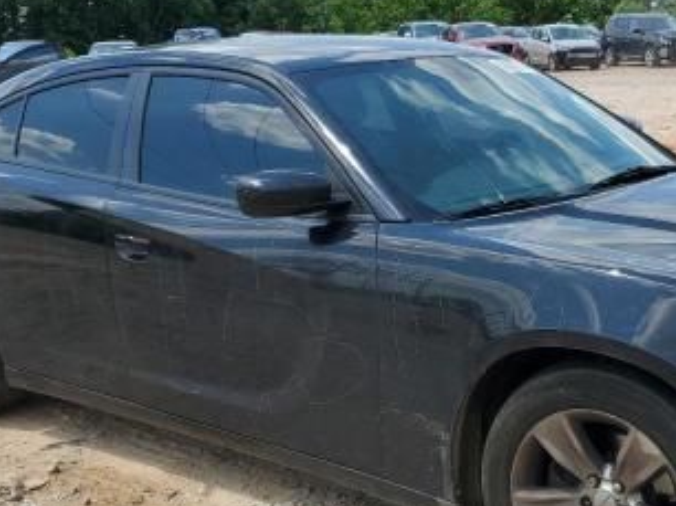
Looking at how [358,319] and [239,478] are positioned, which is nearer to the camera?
[358,319]

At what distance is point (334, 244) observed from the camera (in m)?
3.38

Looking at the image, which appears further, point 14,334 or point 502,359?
point 14,334

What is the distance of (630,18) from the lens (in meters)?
36.2

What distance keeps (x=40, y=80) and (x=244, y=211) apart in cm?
174

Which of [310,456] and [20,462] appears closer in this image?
[310,456]

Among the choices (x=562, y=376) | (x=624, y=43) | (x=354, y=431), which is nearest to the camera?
(x=562, y=376)

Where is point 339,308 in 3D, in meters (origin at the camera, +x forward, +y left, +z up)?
(3.35, -0.01, -0.17)

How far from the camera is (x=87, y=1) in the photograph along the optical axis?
70.6 metres

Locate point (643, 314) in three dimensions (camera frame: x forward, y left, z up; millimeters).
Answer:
(2714, -764, -153)

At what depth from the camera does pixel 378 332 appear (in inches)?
128

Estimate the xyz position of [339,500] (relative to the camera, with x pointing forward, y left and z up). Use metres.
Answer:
(3.98, 0.00, -0.89)

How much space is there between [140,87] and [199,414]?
120 cm

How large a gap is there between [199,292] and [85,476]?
3.71 feet

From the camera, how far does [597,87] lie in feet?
83.9

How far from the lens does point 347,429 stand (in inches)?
135

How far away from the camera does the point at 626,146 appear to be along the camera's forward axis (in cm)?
404

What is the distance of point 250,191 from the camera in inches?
128

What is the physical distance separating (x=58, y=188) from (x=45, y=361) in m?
0.71

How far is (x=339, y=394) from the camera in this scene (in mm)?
3410

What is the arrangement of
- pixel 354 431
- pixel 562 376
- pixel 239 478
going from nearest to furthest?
pixel 562 376 → pixel 354 431 → pixel 239 478

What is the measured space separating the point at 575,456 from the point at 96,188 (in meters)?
2.10

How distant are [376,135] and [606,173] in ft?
2.68
